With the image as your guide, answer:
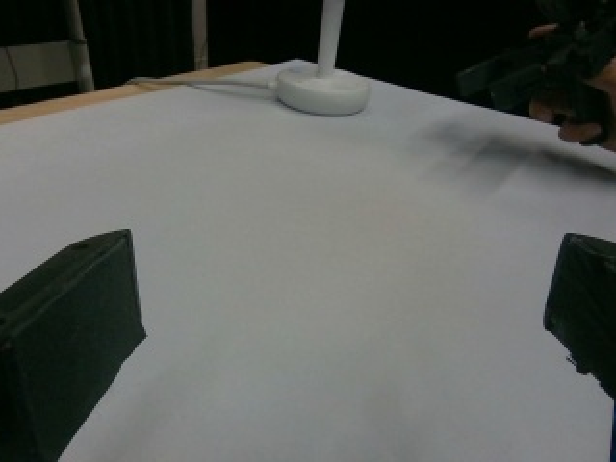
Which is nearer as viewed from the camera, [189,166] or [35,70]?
[189,166]

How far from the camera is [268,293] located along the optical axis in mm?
236

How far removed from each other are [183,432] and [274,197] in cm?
19.3

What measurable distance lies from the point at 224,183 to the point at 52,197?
123mm

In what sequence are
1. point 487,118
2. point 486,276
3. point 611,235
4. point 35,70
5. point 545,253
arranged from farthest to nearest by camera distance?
point 35,70 → point 487,118 → point 611,235 → point 545,253 → point 486,276

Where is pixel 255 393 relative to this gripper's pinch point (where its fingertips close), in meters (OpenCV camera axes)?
(-0.031, 0.064, 0.069)

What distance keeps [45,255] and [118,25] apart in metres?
1.64

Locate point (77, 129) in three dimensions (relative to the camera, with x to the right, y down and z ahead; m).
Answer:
(-0.219, -0.096, 0.392)

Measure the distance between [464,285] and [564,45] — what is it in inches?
9.65

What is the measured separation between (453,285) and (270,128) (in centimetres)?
26.7

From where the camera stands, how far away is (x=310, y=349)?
0.21 m

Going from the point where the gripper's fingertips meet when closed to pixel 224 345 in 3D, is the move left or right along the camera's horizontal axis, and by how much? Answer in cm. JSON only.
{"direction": "left", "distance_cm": 4.9}

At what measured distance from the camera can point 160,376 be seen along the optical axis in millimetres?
185

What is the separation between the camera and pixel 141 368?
0.613 feet

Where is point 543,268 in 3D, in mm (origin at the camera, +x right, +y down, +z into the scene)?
(159, 25, 282)

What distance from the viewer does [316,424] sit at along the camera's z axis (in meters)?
0.17

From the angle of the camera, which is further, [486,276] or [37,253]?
[486,276]

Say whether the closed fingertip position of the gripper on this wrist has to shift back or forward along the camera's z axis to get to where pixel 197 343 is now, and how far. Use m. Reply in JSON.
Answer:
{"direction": "forward", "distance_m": 0.089}

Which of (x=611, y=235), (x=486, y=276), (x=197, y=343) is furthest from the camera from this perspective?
(x=611, y=235)

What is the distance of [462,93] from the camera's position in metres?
0.44

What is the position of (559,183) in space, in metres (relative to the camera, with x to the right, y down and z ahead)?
(0.237, -0.045, 0.396)

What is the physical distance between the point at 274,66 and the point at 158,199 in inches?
17.17

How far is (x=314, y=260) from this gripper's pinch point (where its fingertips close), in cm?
15.1

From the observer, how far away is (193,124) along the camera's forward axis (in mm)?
432

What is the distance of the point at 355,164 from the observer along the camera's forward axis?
388 millimetres

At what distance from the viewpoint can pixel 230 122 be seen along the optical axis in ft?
1.46

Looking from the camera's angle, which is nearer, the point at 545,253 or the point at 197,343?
the point at 197,343
